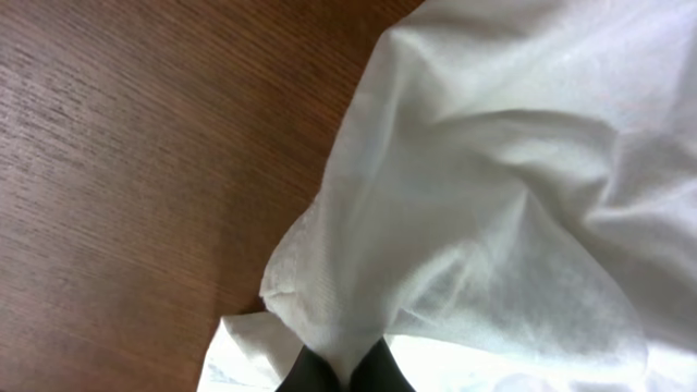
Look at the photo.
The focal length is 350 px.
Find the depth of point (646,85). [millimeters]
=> 131 millimeters
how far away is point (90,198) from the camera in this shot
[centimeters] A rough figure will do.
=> 14 centimeters
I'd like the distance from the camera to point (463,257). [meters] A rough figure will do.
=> 0.15 meters
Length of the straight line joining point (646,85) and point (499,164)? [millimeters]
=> 59 millimeters
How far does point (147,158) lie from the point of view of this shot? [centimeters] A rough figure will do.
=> 14 centimeters
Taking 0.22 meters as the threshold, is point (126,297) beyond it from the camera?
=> no
